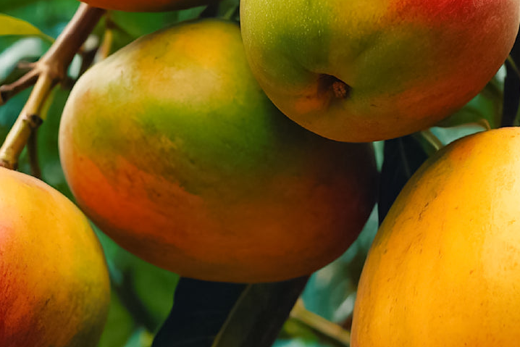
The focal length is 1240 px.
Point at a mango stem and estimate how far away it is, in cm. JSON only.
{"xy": [46, 82], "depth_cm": 45.7}
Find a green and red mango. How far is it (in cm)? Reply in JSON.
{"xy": [208, 162], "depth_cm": 39.8}
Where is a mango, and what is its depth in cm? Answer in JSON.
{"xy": [498, 327], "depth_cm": 32.9}
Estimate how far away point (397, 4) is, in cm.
34.4
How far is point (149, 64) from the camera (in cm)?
40.9
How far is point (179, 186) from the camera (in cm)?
40.1
